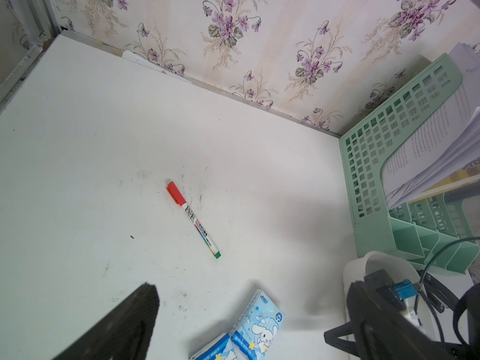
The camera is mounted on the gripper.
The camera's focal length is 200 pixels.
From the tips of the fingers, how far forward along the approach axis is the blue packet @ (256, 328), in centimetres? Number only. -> 10.4
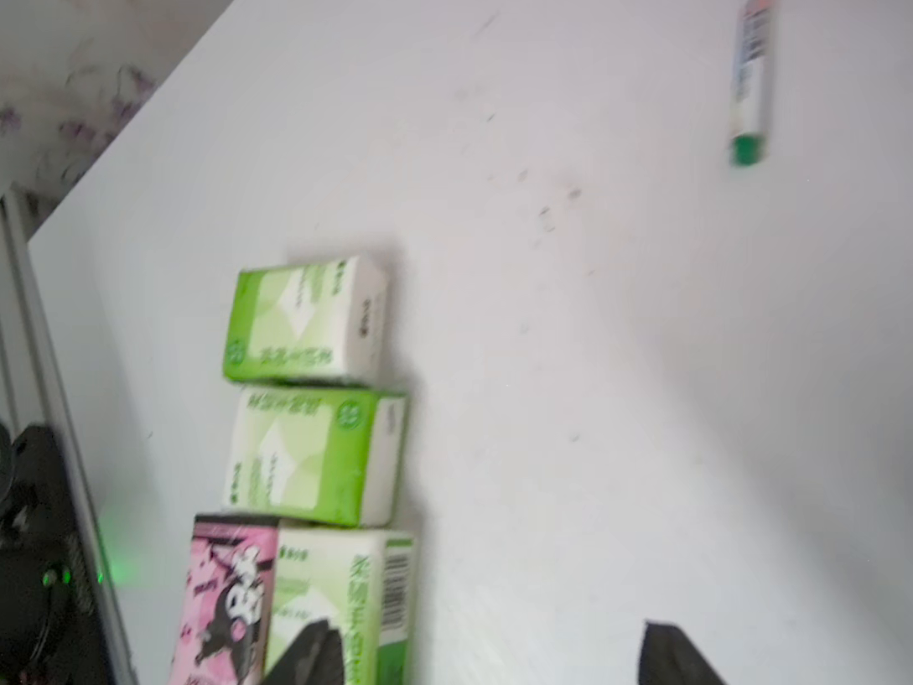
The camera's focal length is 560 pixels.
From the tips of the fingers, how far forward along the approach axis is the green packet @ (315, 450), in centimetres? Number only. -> 12.6
